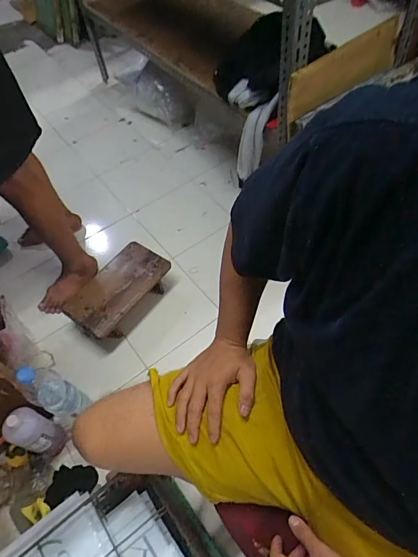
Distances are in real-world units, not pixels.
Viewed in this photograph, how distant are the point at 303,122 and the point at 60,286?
2.968 ft

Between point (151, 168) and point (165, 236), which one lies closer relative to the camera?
point (165, 236)

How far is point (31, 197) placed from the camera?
1.094 meters

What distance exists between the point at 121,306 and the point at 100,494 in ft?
1.786

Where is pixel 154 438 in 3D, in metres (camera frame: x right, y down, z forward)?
(-0.078, 0.230, 0.546)

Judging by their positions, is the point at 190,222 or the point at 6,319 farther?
the point at 190,222

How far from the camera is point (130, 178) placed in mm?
1676

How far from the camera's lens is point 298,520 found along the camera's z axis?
0.493m

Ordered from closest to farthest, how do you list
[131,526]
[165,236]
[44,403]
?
[131,526], [44,403], [165,236]

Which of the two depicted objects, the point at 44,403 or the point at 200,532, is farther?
the point at 44,403

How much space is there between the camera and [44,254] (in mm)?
1353

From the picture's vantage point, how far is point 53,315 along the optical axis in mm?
1245

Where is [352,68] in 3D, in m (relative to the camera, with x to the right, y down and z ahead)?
(0.389, -0.571, 1.033)

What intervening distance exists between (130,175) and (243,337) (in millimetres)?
1303

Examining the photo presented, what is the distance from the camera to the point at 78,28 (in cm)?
187.9

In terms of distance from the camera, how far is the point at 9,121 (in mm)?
1017

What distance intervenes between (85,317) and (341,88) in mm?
974

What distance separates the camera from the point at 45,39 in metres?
2.320

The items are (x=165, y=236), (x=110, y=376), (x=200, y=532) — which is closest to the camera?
(x=200, y=532)

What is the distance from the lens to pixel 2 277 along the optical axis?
129.8 centimetres

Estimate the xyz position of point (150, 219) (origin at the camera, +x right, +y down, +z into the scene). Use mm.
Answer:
(-221, -225, 1444)

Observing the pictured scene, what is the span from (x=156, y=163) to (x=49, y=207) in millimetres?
612

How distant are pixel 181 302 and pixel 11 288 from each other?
1.871ft
